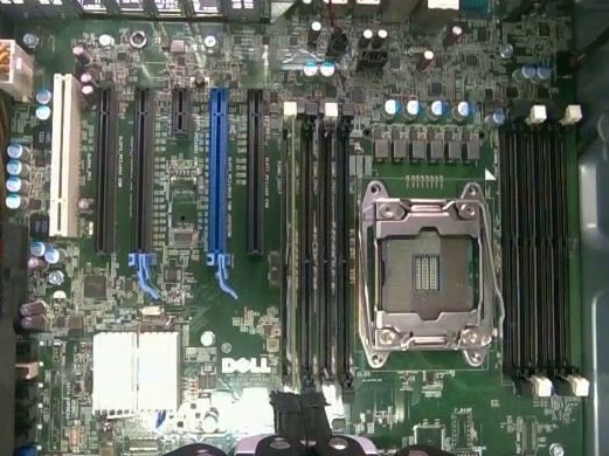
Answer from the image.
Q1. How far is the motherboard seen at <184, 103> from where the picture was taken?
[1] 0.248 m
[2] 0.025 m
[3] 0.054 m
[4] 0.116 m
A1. 1

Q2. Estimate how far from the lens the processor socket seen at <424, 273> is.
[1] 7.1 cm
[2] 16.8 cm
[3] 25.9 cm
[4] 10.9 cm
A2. 3

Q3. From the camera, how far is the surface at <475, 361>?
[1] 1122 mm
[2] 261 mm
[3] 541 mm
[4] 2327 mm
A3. 2

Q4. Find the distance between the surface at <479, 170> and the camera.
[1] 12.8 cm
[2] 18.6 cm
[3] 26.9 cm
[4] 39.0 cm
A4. 3

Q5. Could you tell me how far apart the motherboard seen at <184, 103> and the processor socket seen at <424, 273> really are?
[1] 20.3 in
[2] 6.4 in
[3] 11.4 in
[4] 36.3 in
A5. 2

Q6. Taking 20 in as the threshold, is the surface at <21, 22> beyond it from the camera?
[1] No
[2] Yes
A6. 1

